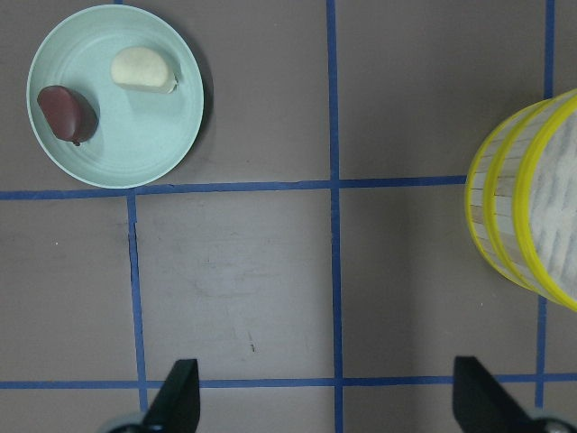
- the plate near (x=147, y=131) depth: 48.4 cm
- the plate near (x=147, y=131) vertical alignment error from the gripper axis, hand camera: up: 12.3 cm
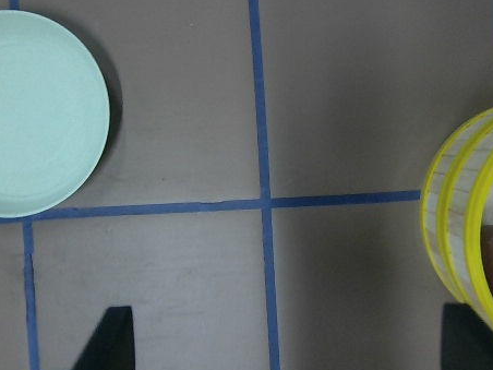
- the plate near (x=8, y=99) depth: 50.7 cm
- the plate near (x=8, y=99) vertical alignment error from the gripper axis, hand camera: up: 5.6 cm
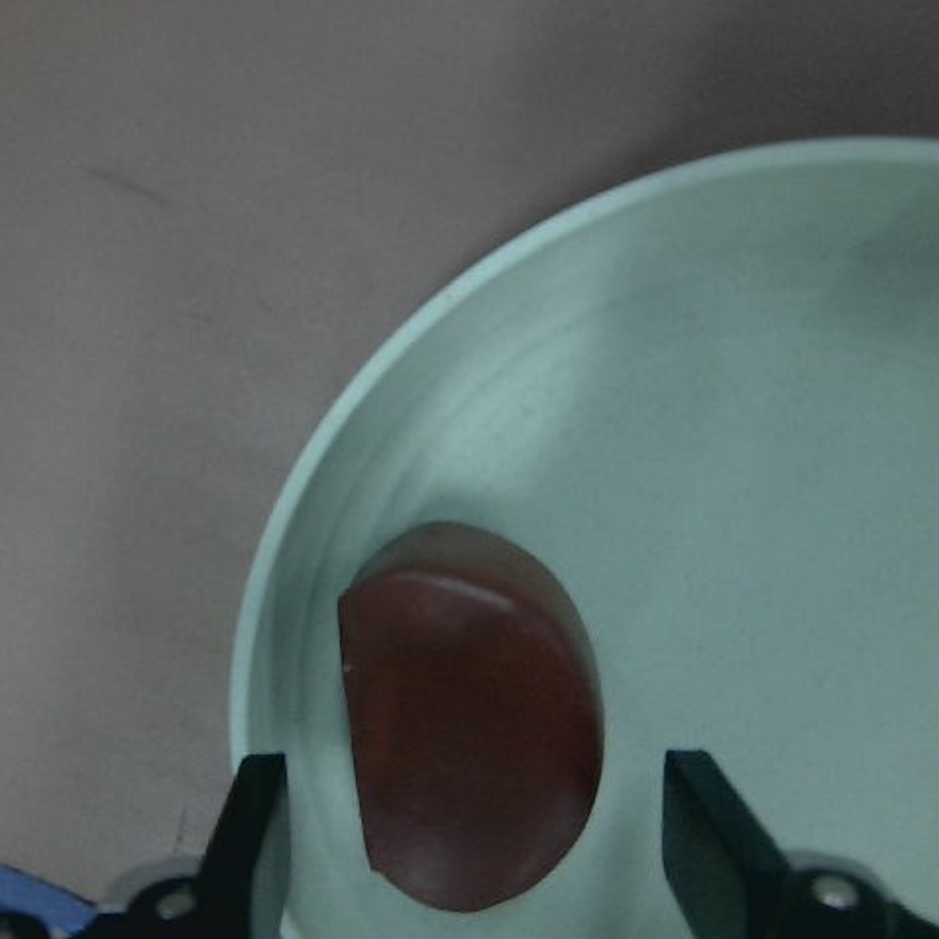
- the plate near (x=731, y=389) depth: 16.4 cm
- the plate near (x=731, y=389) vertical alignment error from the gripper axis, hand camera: up: 7.1 cm
